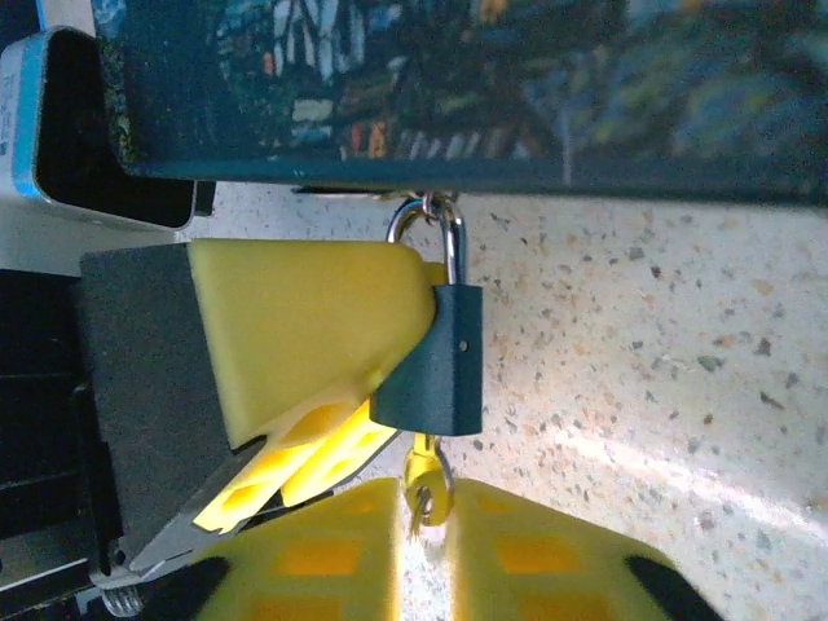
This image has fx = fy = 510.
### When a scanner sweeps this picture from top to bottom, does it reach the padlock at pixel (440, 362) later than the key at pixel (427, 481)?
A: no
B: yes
A

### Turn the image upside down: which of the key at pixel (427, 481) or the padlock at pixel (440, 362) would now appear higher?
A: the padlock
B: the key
B

